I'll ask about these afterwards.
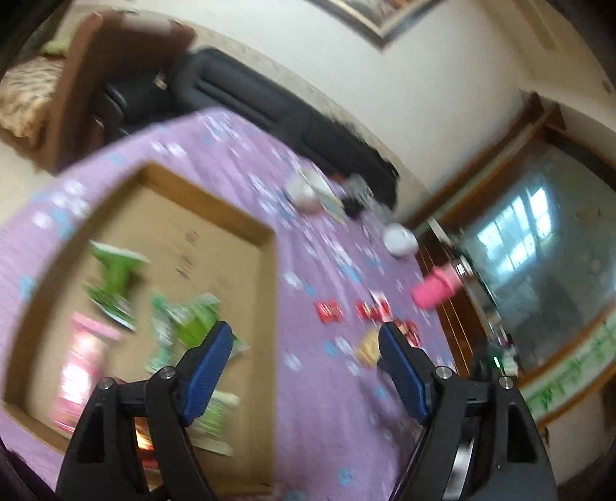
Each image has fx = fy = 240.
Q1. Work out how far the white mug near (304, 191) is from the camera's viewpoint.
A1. 0.43m

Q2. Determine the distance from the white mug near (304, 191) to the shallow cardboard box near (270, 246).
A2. 0.17m

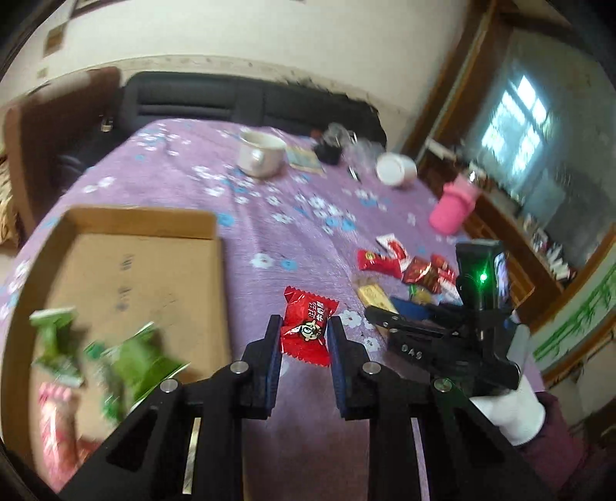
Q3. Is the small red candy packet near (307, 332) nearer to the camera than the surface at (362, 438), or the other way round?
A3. the small red candy packet near (307, 332)

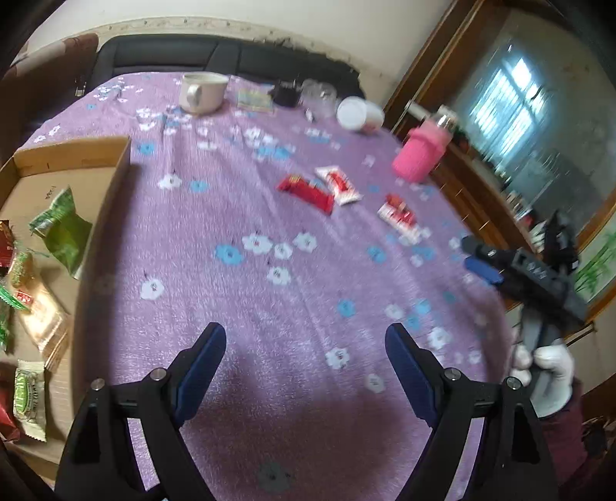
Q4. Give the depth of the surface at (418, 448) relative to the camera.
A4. 0.14m

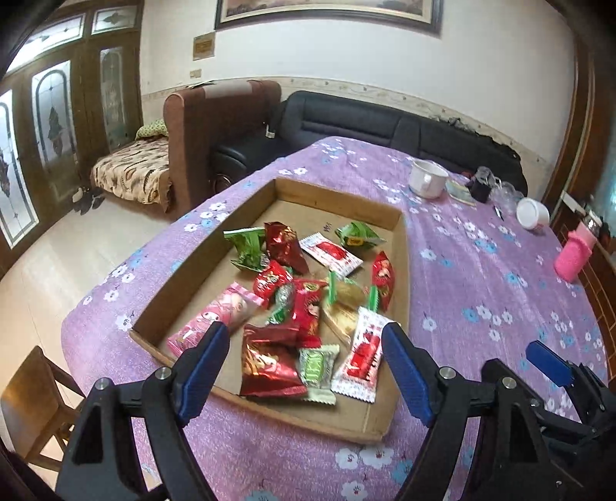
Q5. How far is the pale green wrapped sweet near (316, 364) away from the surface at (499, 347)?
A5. 0.23m

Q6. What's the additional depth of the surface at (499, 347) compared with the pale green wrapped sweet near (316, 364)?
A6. 0.04m

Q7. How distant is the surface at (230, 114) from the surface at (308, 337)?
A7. 1.46m

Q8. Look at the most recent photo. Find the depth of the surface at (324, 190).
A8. 0.34m

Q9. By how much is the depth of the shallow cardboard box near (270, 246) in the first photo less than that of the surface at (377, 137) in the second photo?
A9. 1.14m

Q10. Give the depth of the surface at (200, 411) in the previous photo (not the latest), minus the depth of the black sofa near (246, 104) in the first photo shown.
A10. -1.08m

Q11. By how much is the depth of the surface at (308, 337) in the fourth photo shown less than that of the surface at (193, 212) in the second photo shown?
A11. 0.04m

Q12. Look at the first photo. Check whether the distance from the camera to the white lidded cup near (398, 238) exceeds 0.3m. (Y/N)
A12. Y

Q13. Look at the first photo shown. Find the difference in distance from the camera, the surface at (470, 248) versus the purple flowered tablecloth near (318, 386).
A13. 1.11m

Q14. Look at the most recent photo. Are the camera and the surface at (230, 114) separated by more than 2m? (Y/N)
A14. N

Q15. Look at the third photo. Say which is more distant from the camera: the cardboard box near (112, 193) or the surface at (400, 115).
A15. the surface at (400, 115)

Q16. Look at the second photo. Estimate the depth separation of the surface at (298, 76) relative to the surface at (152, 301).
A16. 1.07m

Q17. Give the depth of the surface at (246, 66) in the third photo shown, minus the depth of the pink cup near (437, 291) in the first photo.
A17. 0.43m

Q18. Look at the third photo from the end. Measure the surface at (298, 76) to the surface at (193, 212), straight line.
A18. 1.57m

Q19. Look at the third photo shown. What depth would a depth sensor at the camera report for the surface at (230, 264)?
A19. 0.18m

